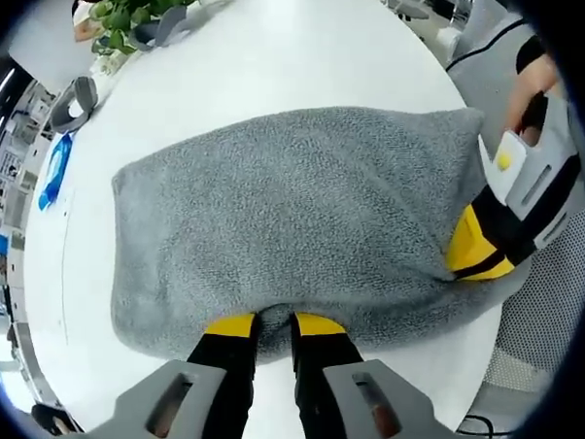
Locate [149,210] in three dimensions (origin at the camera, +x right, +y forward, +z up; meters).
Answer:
(-0.121, 0.144, 0.008)

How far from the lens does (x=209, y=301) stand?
0.119 meters

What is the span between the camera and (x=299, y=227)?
0.403ft

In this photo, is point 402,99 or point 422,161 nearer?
point 422,161

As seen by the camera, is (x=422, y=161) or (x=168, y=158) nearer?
(x=422, y=161)

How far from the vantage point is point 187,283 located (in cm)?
12.3

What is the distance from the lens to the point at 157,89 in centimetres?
21.0

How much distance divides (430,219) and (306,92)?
15.1 centimetres

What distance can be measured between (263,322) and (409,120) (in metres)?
0.179

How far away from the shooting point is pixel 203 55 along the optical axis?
21.7 cm

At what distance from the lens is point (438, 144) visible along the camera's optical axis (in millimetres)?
117

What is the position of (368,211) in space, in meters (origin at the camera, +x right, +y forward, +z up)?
(0.046, 0.118, 0.005)

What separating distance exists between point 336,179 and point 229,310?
10.6 cm

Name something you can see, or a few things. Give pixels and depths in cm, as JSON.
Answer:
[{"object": "grey towel", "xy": [299, 218], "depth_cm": 12.4}, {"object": "white bench", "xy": [270, 52], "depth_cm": 19.5}]

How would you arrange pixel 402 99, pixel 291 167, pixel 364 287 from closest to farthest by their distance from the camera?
pixel 364 287 → pixel 291 167 → pixel 402 99

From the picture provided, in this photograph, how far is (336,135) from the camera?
0.429 feet

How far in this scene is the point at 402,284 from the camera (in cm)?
10.7

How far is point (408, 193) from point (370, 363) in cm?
10.3
